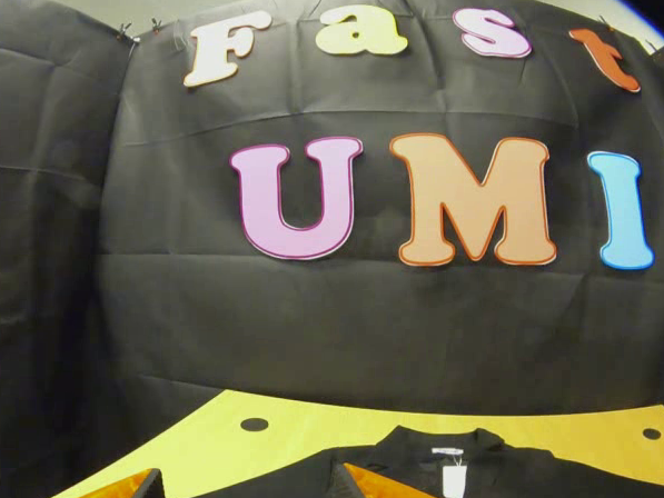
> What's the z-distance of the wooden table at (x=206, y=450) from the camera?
0.436 m
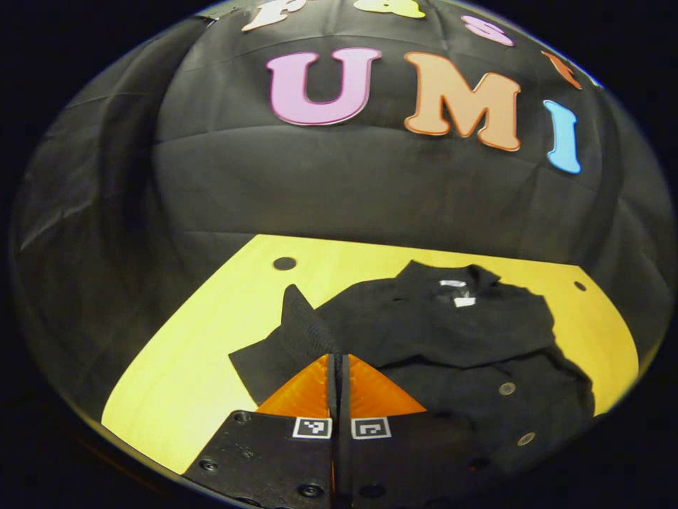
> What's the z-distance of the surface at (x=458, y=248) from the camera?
0.578 m
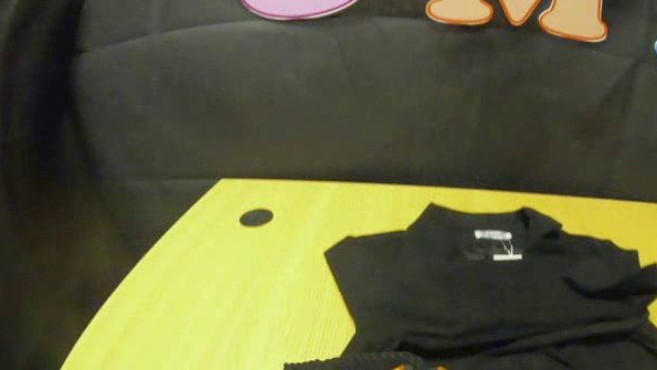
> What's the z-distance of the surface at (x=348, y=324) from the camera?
0.309 m
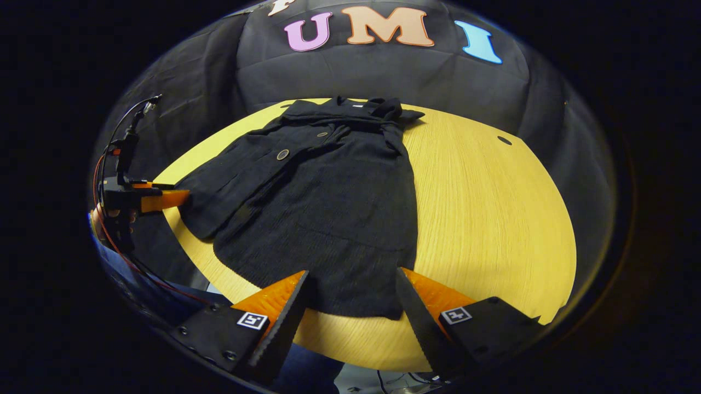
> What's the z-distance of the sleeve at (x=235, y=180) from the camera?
0.238 m
